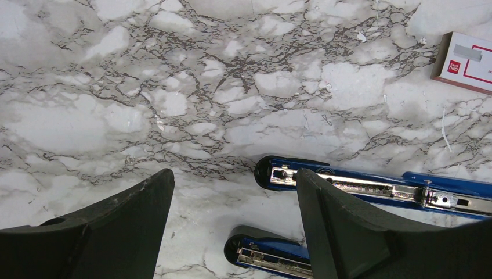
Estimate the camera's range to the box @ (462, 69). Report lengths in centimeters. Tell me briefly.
It's 21.2 centimeters away.

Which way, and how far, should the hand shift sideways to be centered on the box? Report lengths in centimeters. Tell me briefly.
Roughly 19.0 centimeters right.

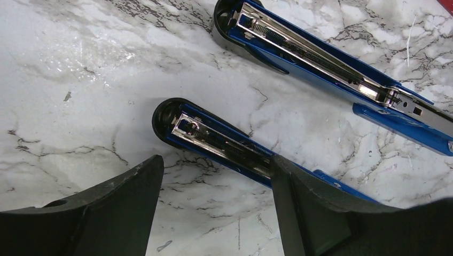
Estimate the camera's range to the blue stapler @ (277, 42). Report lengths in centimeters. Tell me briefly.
It's 13.8 centimeters away.

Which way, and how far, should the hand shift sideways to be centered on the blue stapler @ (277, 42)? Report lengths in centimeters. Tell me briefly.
Roughly 3.7 centimeters right.

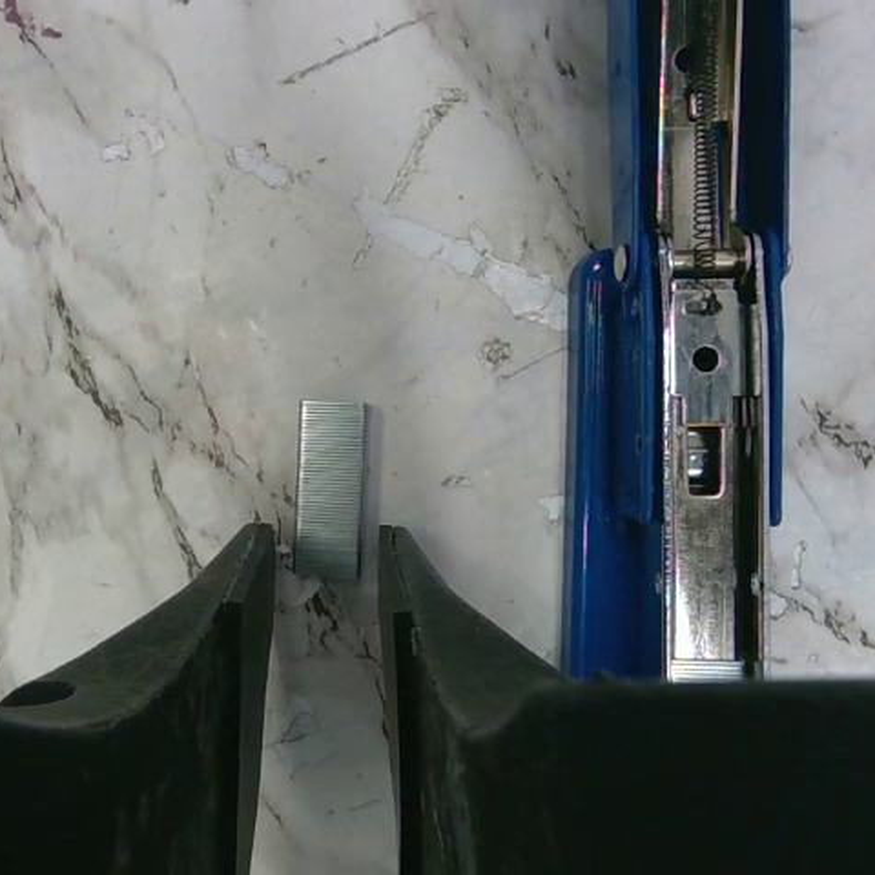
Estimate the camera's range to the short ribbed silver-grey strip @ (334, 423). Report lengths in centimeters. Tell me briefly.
It's 15.3 centimeters away.

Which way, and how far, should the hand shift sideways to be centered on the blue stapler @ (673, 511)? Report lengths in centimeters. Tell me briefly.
Roughly 5.4 centimeters right.

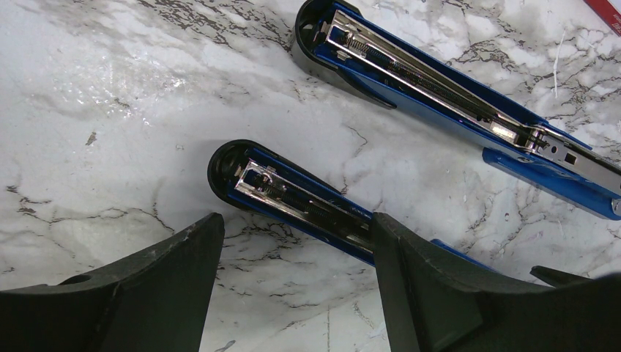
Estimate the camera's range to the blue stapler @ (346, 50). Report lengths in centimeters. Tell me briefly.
It's 12.9 centimeters away.

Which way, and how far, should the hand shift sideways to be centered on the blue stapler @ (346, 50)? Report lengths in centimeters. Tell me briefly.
Roughly 2.1 centimeters right.

